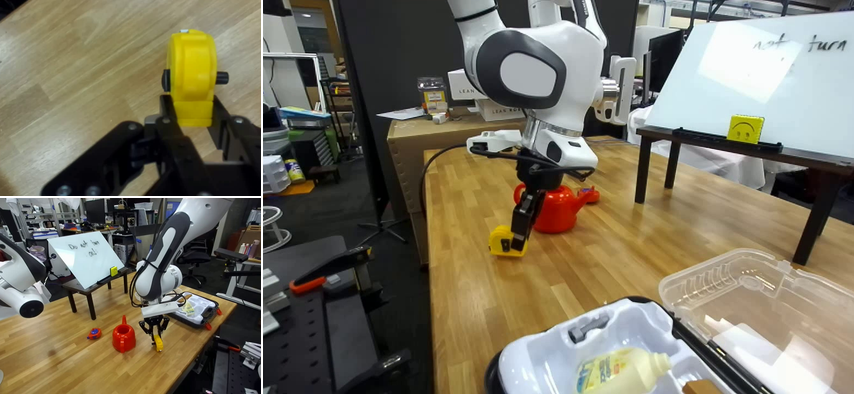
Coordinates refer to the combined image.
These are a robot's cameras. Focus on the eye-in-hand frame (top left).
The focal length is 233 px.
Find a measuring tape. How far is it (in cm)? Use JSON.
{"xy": [195, 69], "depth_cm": 14.1}
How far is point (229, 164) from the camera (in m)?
0.096
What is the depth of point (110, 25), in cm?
20.6
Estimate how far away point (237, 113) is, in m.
0.202
